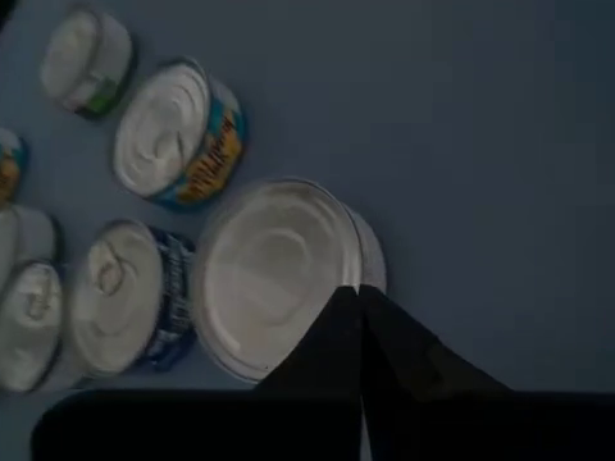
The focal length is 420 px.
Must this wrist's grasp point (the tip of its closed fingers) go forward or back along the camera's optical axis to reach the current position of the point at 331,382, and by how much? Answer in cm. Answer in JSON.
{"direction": "back", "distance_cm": 4.8}

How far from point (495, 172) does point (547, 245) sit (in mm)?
37

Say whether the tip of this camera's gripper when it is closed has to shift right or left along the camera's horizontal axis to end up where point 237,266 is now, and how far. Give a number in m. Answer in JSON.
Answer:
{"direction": "left", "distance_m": 0.042}

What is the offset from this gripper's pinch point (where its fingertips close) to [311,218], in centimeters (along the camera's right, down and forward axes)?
(-1.0, -2.4, 6.5)

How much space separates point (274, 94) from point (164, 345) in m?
0.154

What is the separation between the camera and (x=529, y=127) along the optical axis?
0.171 metres

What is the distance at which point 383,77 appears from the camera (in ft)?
0.696

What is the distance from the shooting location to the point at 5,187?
1.211ft

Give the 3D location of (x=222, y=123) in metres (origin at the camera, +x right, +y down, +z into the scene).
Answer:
(-0.048, -0.060, 0.233)

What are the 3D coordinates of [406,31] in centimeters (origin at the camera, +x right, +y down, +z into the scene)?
(5.1, -10.2, 21.2)

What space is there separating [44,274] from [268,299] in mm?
183

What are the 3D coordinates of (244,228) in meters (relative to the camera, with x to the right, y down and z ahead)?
(-0.029, -0.001, 0.188)

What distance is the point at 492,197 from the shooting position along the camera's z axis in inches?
6.76

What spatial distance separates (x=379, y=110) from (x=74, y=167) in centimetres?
26.2

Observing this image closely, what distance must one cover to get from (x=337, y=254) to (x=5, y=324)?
0.248 metres

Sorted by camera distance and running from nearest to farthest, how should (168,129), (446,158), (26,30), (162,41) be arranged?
1. (446,158)
2. (168,129)
3. (162,41)
4. (26,30)

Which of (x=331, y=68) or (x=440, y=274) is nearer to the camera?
(x=440, y=274)

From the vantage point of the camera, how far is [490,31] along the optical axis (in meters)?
0.189

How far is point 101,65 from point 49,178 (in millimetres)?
116

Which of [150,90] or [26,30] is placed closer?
[150,90]

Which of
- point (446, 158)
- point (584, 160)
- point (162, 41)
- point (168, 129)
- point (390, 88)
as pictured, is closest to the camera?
point (584, 160)

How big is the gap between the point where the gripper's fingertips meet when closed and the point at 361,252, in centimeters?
5.8

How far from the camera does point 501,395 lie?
0.129 ft

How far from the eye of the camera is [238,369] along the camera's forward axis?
0.172 meters

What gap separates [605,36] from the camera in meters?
0.164

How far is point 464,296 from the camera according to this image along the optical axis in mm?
168

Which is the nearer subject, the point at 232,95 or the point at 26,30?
the point at 232,95
